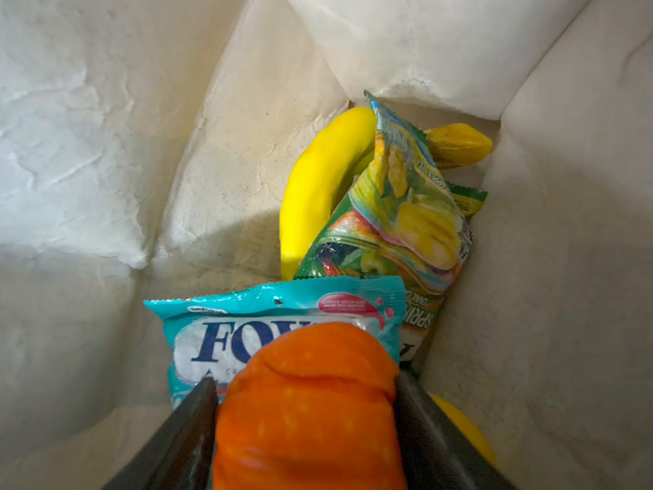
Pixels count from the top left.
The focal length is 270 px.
Operator: Please report the distance between the lens and the soft cream canvas grocery bag near (51, 127). (Unit: inches) Number only.
Robot: 3.4
Operator: Estimate how far the round orange plastic toy fruit near (306, 428) lies from the yellow plastic banana near (318, 178) in the physical scene. (Unit: inches) Number only.
Robot: 5.0
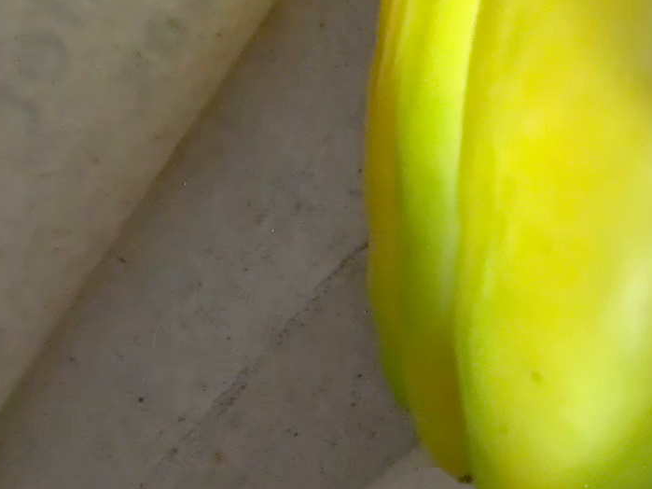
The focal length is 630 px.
Operator: Please report the distance between the lens and the surface at (313, 330). (Unit: inches) Number only.
Robot: 6.0
Operator: Estimate how far the bananas near (598, 199) lies from the surface at (492, 365) in the physical scene. (Unit: inches) Number only.
Robot: 0.8
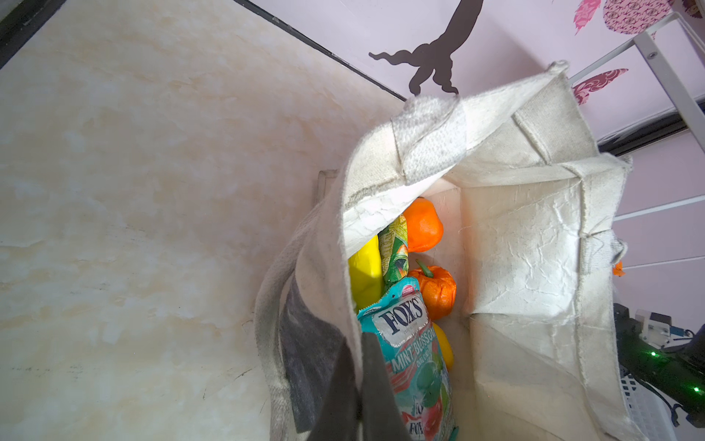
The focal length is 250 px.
Operator: Please report the distance between the lens and the small orange pumpkin near (437, 290). (Unit: inches) Number only.
Robot: 12.6
Operator: Estimate how far the small orange pumpkin near (437, 290) lies from the surface at (317, 86) in the physical scene. (Unit: inches) Number only.
Robot: 15.1
